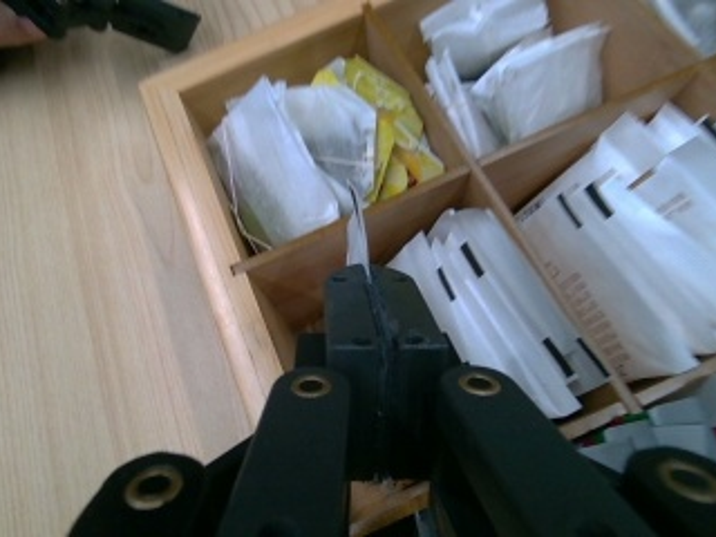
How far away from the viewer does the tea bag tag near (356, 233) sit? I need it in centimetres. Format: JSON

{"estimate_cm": 13.0}

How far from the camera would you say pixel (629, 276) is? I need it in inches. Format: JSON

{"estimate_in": 4.8}

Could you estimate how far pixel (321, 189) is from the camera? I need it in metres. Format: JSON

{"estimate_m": 0.146}

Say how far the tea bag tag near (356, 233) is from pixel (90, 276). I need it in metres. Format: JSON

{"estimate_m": 0.154}

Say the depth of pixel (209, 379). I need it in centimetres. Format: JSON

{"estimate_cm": 19.6}

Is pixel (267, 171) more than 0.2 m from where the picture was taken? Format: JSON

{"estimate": false}

